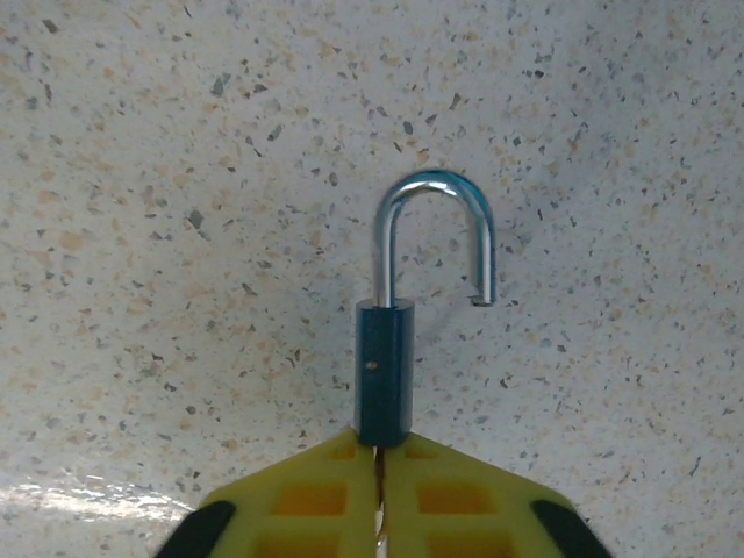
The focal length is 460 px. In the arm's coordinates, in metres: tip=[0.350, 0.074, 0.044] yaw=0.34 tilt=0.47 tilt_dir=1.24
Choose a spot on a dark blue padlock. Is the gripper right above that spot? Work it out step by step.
Dark blue padlock: at (386, 371)
Going straight down, the gripper lands at: (342, 399)
Offset right in the image ≈ -0.003 m
Offset up in the image ≈ 0.021 m
Image right, in the arm's axes = (cos(yaw), sin(yaw)) = (cos(0.34), sin(0.34)) = (0.943, 0.333)
Image up, in the arm's axes = (-sin(yaw), cos(yaw)) = (-0.333, 0.943)
Move = offset right × image right + offset up × image up = -0.003 × (0.943, 0.333) + 0.021 × (-0.333, 0.943) = (-0.010, 0.019) m
Target = tip + move = (0.350, 0.074) + (-0.010, 0.019) = (0.340, 0.093) m
Length of the move = √((-0.010)² + 0.019²) = 0.021 m
Lined up (within 0.02 m)? 0.021 ≥ 0.02, so no
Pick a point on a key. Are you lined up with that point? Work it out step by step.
Key: at (378, 489)
Going straight down, the gripper lands at: (342, 399)
Offset right in the image ≈ -0.007 m (as if seen from straight overhead; perspective puts the point's pixel right of the landing spot)
Offset up in the image ≈ 0.005 m (as if seen from straight overhead; perspective puts the point's pixel below the landing spot)
Image right, in the arm's axes = (cos(yaw), sin(yaw)) = (cos(0.34), sin(0.34)) = (0.943, 0.333)
Image up, in the arm's axes = (-sin(yaw), cos(yaw)) = (-0.333, 0.943)
Move = offset right × image right + offset up × image up = -0.007 × (0.943, 0.333) + 0.005 × (-0.333, 0.943) = (-0.008, 0.002) m
Target = tip + move = (0.350, 0.074) + (-0.008, 0.002) = (0.342, 0.076) m
Length of the move = √((-0.008)² + 0.002²) = 0.008 m
Lined up (within 0.02 m)? 0.008 < 0.02, so yes
